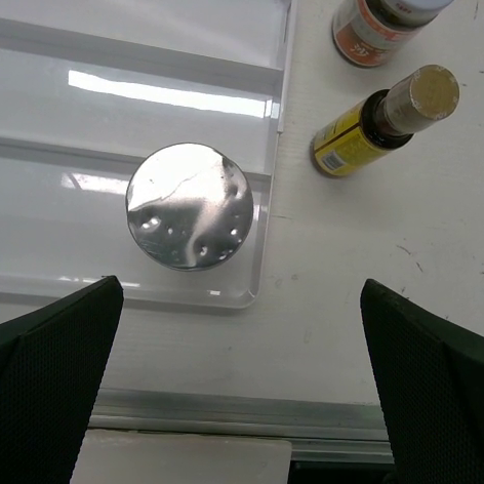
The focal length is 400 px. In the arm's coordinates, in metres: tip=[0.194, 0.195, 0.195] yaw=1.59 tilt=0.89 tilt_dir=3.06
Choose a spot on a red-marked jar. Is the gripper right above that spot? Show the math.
Red-marked jar: at (380, 22)
Where the gripper would land: (221, 263)
Offset right in the image ~ 0.108 m
Offset up in the image ~ 0.174 m
Image right, in the arm's axes = (cos(yaw), sin(yaw)) = (cos(1.59), sin(1.59)) = (-0.019, 1.000)
Image up, in the arm's axes = (-sin(yaw), cos(yaw)) = (-1.000, -0.019)
Move = offset right * image right + offset up * image up = 0.108 * (-0.019, 1.000) + 0.174 * (-1.000, -0.019) = (-0.176, 0.105) m
Goal = tip + move = (0.194, 0.195) + (-0.176, 0.105) = (0.018, 0.300) m
Length of the move = sqrt((-0.176)**2 + 0.105**2) = 0.205 m
Lined up (within 0.02 m)? 0.205 >= 0.02, so no
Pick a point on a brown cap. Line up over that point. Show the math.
Brown cap: at (426, 96)
Where the gripper would land: (221, 263)
Offset right in the image ~ 0.094 m
Offset up in the image ~ 0.090 m
Image right, in the arm's axes = (cos(yaw), sin(yaw)) = (cos(1.59), sin(1.59)) = (-0.019, 1.000)
Image up, in the arm's axes = (-sin(yaw), cos(yaw)) = (-1.000, -0.019)
Move = offset right * image right + offset up * image up = 0.094 * (-0.019, 1.000) + 0.090 * (-1.000, -0.019) = (-0.092, 0.092) m
Goal = tip + move = (0.194, 0.195) + (-0.092, 0.092) = (0.102, 0.287) m
Length of the move = sqrt((-0.092)**2 + 0.092**2) = 0.130 m
Lined up already (within 0.02 m)? 0.130 >= 0.02, so no
